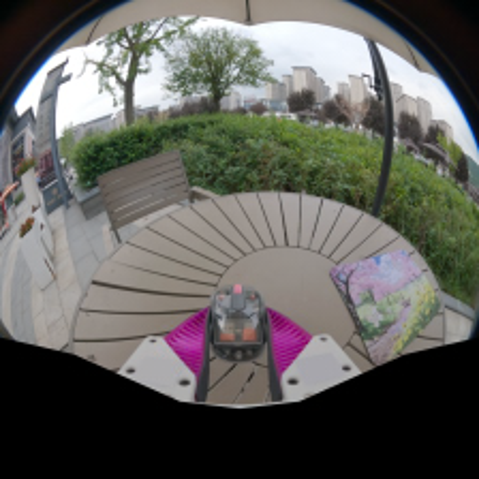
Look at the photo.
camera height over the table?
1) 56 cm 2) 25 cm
2) 25 cm

